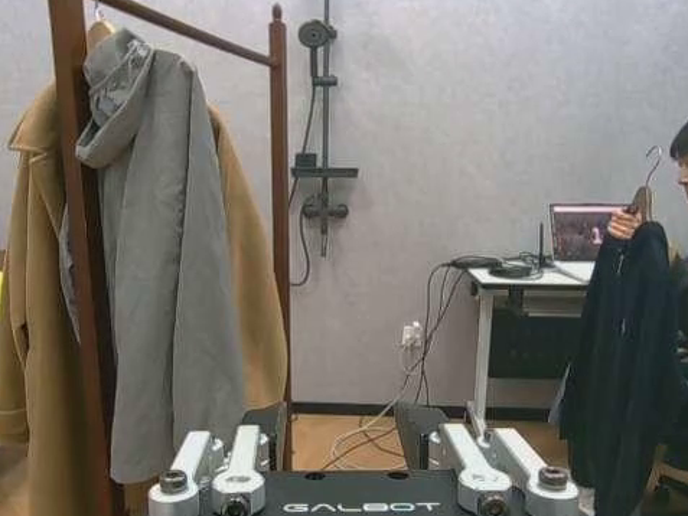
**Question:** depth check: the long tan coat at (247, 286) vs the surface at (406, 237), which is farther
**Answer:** The surface at (406, 237).

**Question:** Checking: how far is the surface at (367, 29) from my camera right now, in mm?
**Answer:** 2407 mm.

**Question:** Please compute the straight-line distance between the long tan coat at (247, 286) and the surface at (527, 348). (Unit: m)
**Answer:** 1.734 m.

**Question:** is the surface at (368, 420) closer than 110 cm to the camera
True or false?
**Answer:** False.

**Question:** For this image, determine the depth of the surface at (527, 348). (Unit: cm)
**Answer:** 237.6 cm.

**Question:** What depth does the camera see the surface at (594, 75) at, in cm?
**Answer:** 241.5 cm.

